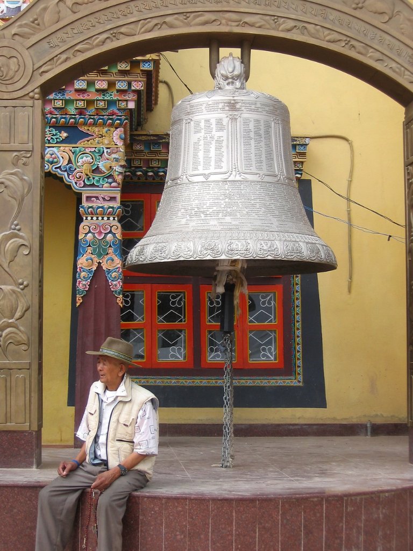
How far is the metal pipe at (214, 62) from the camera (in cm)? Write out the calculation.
Opposite edges: (213, 40), (213, 80)
True size ≈ 26.7 cm
Size in the image = 80 - 40 = 40 px
Focal length ≈ 810 px
Distance = focal length * true size / size in the image = 810 * 26.7 / 40 = 540.7 cm
